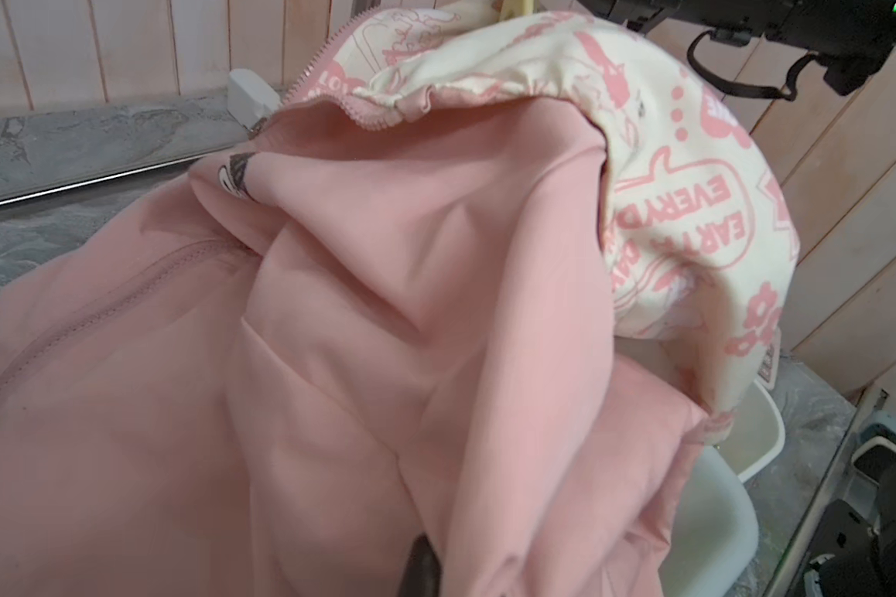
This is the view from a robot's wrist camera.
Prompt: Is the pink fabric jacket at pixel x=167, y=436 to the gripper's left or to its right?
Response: Left.

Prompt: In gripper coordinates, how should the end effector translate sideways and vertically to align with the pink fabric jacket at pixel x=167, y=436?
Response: 11.1 centimetres left and 5.9 centimetres down.

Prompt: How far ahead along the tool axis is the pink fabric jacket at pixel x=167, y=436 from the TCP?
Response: 8.9 centimetres.

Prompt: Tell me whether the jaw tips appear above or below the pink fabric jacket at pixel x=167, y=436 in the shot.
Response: Below.

